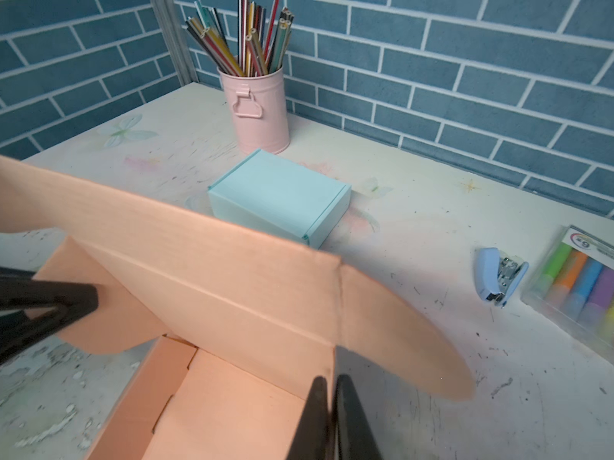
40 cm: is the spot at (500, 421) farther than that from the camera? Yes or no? No
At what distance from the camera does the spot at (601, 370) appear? Approx. 22.0 cm
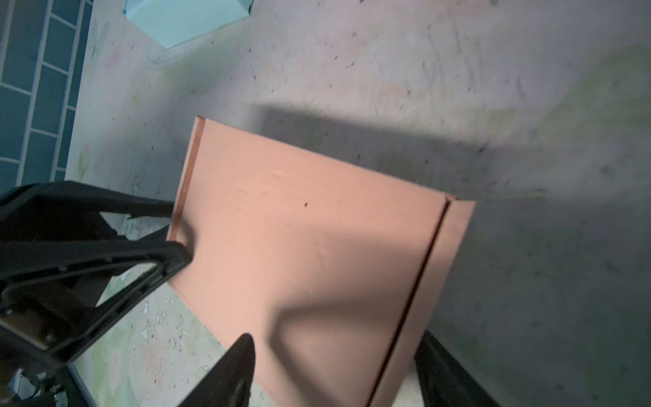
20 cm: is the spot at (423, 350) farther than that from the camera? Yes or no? No
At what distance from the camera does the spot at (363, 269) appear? Approx. 8.2 cm
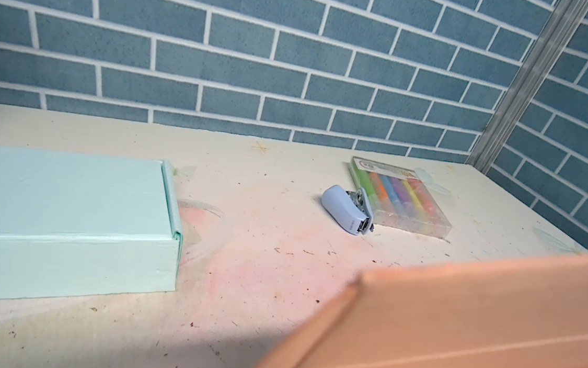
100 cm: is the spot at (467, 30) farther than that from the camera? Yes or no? No
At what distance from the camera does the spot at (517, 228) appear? Approx. 54.0 cm
